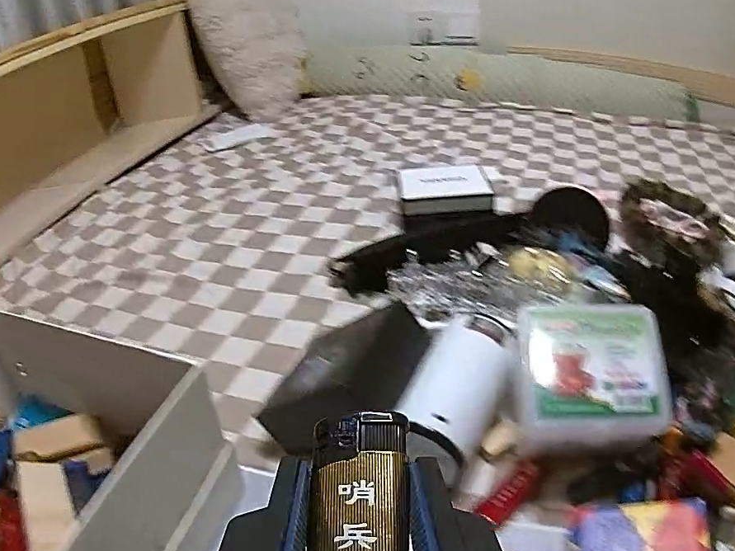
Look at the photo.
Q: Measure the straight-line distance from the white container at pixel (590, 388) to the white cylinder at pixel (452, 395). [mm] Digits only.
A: 90
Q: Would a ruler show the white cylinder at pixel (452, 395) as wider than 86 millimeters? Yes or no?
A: no
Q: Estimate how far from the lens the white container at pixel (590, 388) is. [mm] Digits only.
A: 287
